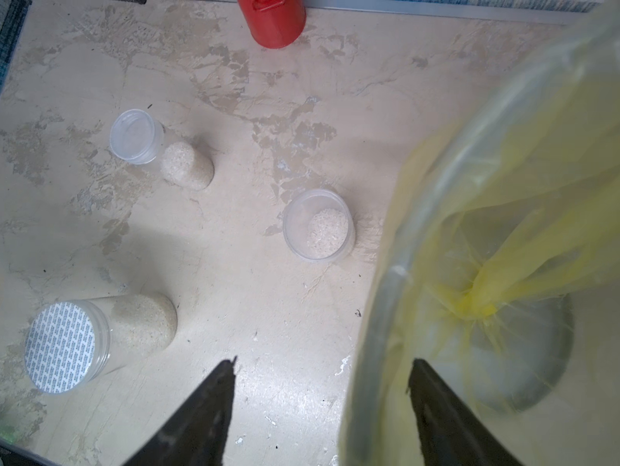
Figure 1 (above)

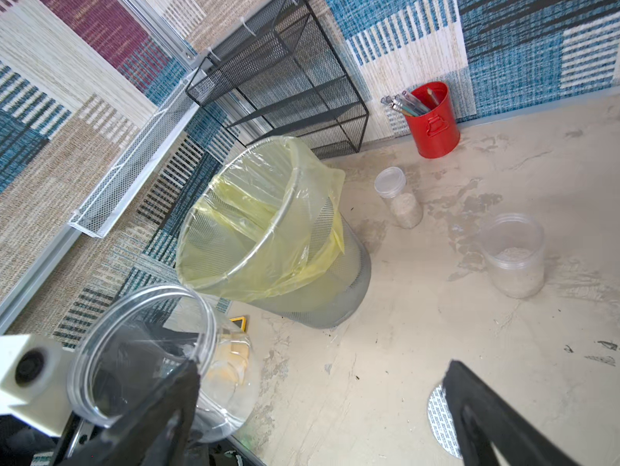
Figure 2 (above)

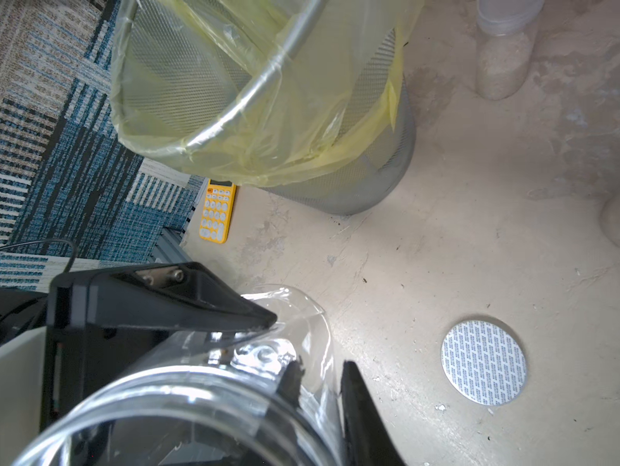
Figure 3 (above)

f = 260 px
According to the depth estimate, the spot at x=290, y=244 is 467 mm from the camera.
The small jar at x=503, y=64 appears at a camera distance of 277 mm.
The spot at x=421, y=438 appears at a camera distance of 315 mm.
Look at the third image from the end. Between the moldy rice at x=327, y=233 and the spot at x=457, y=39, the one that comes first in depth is the moldy rice at x=327, y=233.
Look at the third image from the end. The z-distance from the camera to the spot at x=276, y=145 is 393 mm.
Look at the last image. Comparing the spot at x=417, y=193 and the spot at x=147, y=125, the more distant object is the spot at x=417, y=193.
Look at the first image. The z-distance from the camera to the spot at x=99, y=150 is 453 mm.
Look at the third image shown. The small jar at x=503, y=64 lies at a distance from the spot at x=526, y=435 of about 372 mm.
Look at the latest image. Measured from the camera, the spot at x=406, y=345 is 340 mm away.
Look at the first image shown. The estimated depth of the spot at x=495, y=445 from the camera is 59 mm.
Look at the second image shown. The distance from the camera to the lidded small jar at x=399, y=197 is 469 mm.
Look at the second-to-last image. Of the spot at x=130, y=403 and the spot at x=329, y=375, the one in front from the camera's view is the spot at x=130, y=403.
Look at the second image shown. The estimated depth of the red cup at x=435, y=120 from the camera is 502 mm.
